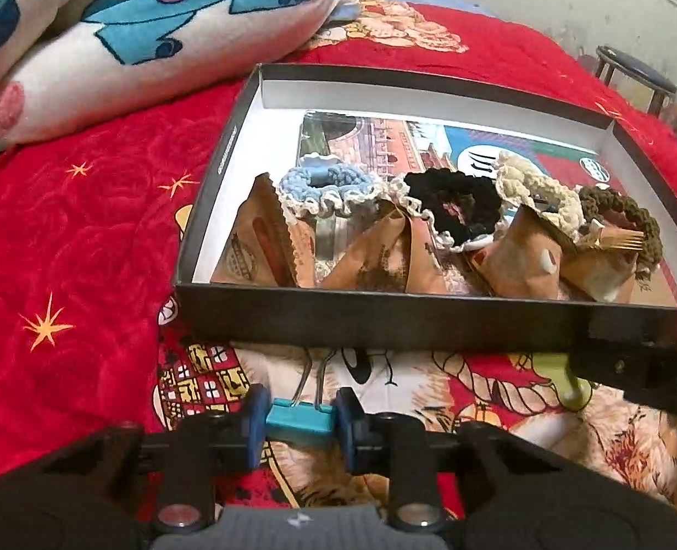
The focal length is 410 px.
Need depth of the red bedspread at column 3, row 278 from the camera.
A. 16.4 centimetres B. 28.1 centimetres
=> A
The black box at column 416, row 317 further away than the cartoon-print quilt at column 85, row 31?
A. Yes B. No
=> B
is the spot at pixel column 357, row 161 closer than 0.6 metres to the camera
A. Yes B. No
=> A
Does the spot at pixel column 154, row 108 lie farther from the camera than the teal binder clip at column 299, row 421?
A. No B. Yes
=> B
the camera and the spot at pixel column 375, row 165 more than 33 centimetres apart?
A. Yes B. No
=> B
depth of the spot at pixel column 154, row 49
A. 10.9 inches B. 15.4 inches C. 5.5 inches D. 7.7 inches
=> A
